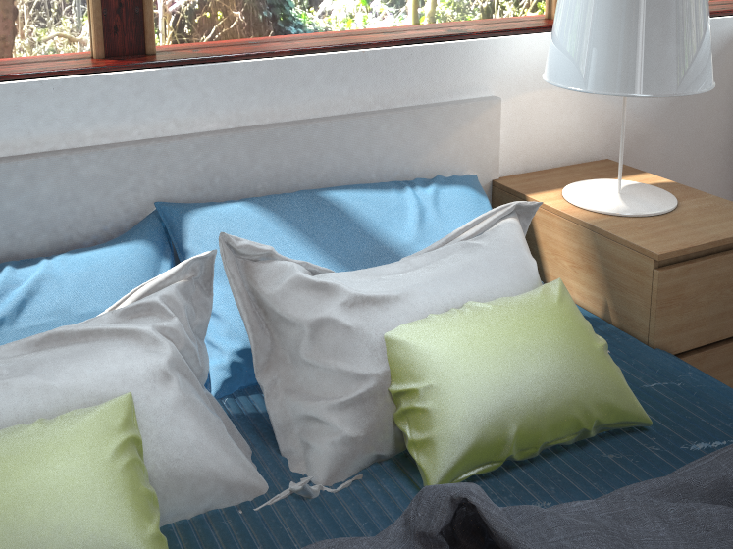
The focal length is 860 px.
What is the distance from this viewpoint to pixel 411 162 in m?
2.24

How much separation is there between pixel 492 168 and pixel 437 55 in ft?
1.19

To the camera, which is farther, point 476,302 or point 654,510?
point 476,302

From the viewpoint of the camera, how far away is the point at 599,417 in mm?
1619

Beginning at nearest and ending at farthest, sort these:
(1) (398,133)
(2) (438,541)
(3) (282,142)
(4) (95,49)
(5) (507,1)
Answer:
(2) (438,541) → (4) (95,49) → (3) (282,142) → (1) (398,133) → (5) (507,1)

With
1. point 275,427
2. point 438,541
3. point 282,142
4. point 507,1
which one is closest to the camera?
point 438,541

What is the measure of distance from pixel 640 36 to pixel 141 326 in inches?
49.3

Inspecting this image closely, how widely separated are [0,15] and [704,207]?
1745 millimetres

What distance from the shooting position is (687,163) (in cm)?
280

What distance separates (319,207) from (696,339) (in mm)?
906

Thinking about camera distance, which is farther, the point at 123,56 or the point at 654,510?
the point at 123,56

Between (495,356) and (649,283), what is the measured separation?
1.86 feet

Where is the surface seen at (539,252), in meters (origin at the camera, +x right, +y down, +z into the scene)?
(0.45, -0.06, 2.28)

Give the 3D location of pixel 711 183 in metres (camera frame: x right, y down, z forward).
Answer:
(1.13, -0.30, 2.88)

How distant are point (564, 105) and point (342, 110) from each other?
0.72 m

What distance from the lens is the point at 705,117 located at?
2.76 m

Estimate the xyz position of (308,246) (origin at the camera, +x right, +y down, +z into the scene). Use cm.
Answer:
(-13, -6, 192)

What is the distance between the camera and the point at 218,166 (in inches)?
78.2

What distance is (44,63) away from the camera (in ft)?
6.11

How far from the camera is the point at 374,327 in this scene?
1615mm

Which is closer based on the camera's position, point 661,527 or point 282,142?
point 661,527

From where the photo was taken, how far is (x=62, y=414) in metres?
1.40

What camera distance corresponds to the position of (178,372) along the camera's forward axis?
153 cm
